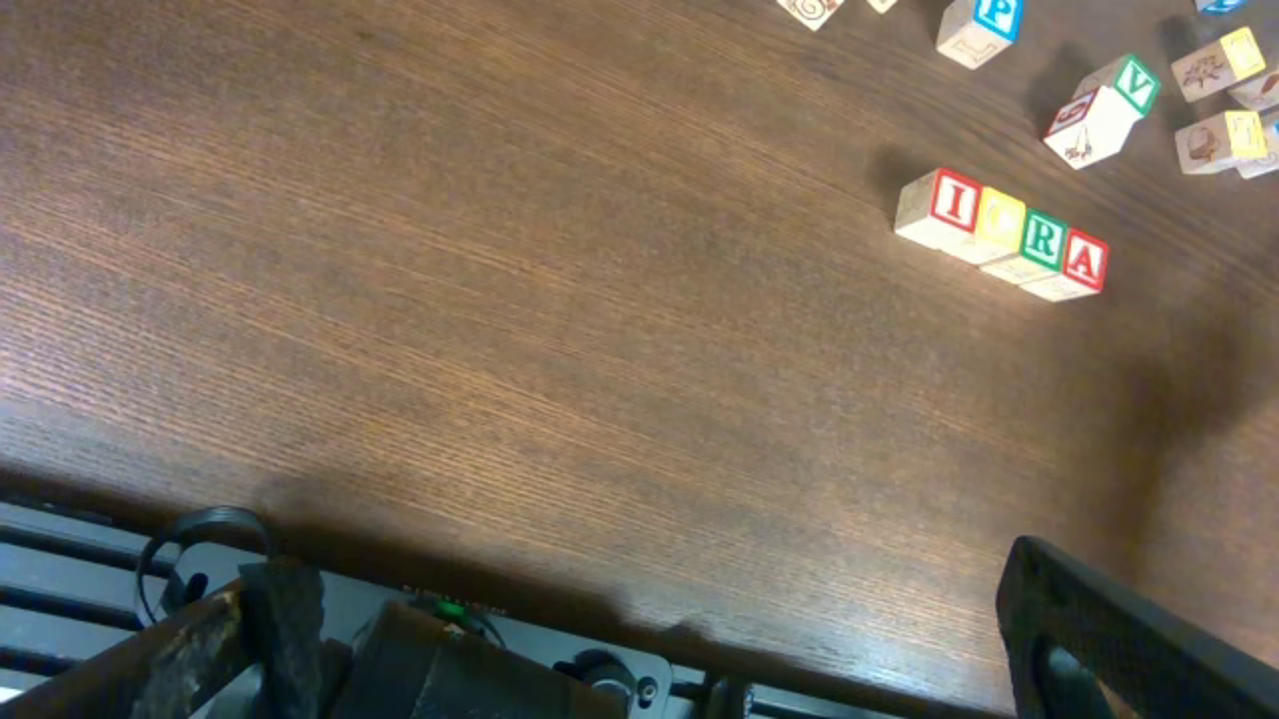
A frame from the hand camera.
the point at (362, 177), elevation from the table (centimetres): 0.0
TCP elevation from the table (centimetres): 21.3
